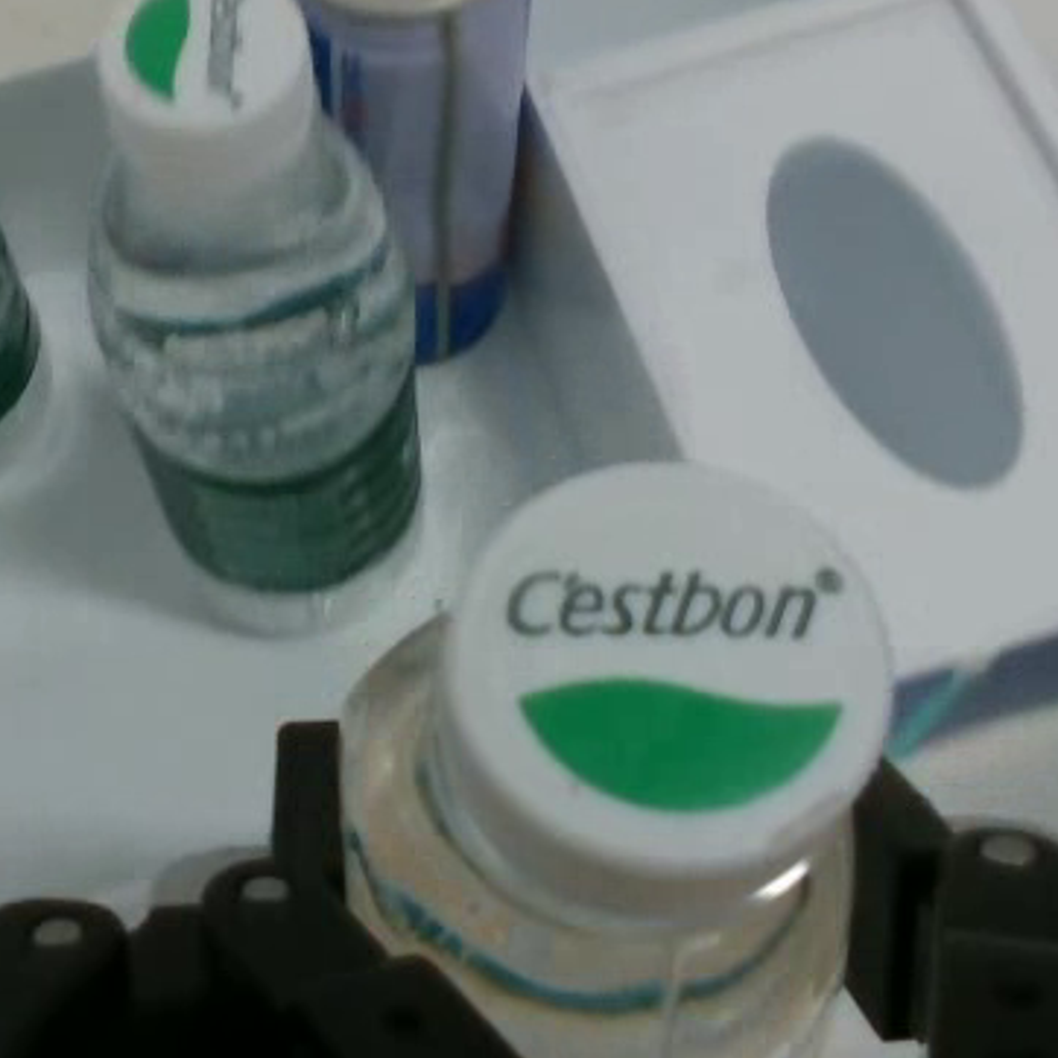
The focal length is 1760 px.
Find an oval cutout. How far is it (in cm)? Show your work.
Location: (898, 305)
Endpoints: (799, 149), (987, 479)
Apparent span = √((987 − 799)² + (479 − 149)²) = 380 px
Physical span ≈ 8.3 cm
Depth = focal length × physical span ÷ apparent span = 1760 × 8.3 ÷ 380 = 38.4 cm
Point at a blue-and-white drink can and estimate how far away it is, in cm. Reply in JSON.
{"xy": [413, 118], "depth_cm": 35.7}
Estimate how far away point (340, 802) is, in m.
0.166
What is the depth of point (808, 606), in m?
0.145
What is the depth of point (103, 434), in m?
0.448
